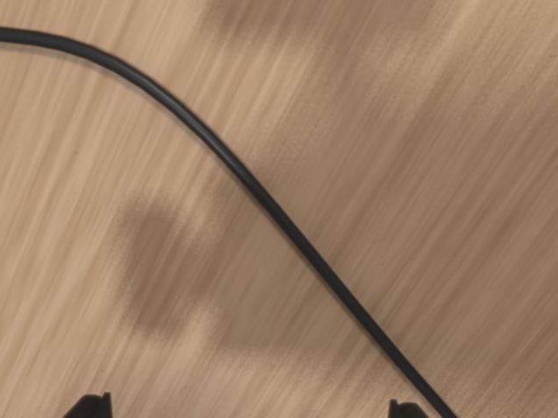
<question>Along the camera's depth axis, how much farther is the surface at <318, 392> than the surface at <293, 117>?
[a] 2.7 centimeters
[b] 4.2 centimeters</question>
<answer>a</answer>
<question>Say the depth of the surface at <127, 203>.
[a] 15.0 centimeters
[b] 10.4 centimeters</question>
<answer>a</answer>
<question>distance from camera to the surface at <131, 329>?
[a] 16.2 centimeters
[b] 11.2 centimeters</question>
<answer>a</answer>
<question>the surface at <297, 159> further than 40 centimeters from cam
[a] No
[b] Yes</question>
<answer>a</answer>
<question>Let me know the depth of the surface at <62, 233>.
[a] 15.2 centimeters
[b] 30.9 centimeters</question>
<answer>a</answer>
